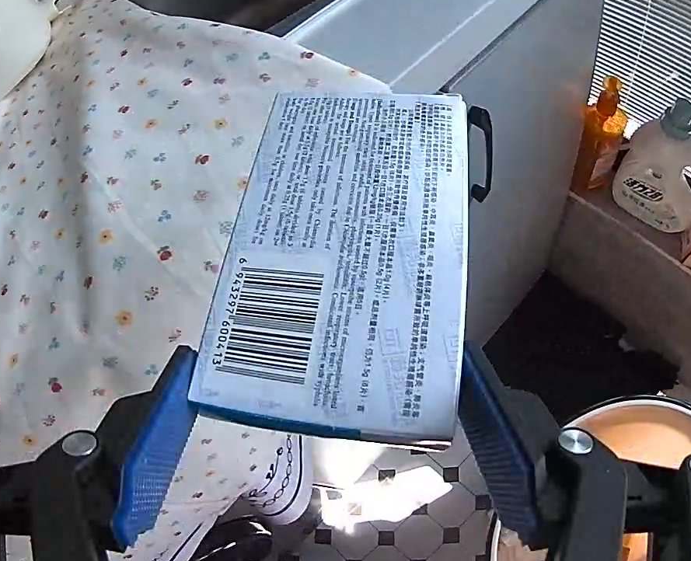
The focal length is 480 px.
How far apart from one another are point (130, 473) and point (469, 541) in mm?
1038

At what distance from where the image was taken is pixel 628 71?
2.090 ft

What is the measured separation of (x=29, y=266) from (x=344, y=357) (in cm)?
23.6

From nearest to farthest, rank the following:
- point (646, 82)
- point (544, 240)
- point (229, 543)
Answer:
point (229, 543) < point (646, 82) < point (544, 240)

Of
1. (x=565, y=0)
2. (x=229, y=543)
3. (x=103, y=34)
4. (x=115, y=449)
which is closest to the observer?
(x=115, y=449)

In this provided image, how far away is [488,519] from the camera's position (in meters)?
0.92

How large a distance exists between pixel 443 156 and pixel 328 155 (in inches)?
1.26

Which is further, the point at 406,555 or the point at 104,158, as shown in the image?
the point at 406,555

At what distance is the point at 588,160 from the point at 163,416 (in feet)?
2.64

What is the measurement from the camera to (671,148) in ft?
1.94

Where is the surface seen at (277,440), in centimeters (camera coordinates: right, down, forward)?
(-5.0, 12.1, 34.5)

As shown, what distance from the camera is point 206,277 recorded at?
0.735ft

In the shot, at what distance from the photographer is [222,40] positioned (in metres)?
0.28

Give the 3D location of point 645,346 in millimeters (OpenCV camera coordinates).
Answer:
(703, 173, 959)

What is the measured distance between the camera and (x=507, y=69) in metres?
0.36

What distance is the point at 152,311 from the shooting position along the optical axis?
0.21 m

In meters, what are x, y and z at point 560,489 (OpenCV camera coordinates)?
(0.037, 0.037, 0.071)

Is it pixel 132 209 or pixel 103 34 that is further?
pixel 103 34

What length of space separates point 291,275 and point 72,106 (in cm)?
29.0

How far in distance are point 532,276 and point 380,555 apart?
0.69m

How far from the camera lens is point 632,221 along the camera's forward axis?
2.447 feet

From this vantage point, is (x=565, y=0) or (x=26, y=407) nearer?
(x=26, y=407)

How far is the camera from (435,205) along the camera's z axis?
0.12 meters
